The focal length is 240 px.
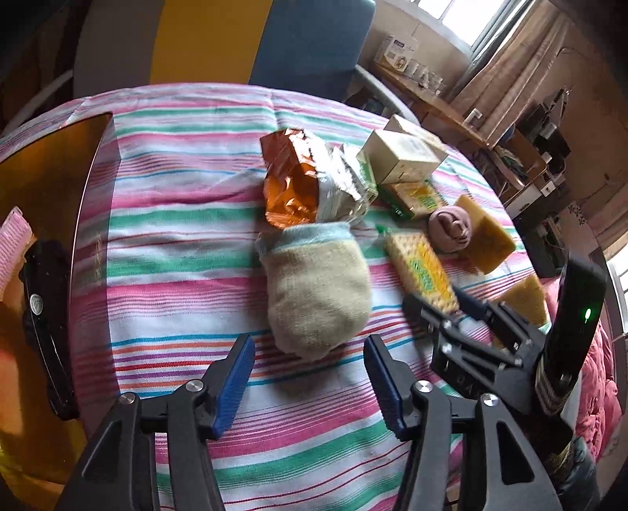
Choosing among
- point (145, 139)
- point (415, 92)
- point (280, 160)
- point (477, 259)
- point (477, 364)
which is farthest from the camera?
point (415, 92)

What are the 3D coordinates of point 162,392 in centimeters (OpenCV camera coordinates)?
(-8.1, 6.5, 10.4)

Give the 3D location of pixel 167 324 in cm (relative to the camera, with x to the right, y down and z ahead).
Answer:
(-8.4, 3.0, 12.4)

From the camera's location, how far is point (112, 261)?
0.415ft

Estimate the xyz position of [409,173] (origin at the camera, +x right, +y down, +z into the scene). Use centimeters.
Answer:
(11.8, -11.9, 25.0)

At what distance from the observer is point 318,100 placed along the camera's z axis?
0.33 metres

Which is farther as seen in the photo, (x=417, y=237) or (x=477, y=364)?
(x=417, y=237)

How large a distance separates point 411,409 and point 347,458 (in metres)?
0.09

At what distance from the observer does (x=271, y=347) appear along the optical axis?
141mm

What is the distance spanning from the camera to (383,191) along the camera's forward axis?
0.25m

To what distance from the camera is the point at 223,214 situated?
17.6 cm

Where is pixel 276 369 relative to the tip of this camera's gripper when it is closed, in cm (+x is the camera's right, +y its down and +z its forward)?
(-1.9, 2.2, 0.5)

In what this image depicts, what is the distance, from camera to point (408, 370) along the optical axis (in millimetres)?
86

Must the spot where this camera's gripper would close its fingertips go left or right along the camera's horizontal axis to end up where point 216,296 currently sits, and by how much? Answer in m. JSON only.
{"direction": "left", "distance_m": 0.058}

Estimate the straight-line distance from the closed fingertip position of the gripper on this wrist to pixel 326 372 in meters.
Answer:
0.03

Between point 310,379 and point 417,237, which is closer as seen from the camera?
point 310,379

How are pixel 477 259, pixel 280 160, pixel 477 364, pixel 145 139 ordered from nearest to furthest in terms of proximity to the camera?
pixel 477 364 → pixel 280 160 → pixel 145 139 → pixel 477 259

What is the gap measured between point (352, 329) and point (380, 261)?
3.87 inches

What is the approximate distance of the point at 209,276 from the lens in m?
0.15

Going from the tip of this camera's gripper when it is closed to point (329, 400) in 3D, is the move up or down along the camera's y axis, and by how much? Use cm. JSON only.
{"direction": "down", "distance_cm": 4.3}

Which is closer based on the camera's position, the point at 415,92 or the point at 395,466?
the point at 395,466

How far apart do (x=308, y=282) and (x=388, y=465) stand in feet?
0.45

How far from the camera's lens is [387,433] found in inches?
5.14

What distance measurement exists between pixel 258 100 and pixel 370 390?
0.37 metres

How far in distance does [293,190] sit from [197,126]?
0.18 m

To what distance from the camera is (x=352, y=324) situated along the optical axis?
0.407 ft

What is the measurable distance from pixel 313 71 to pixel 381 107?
0.51 meters
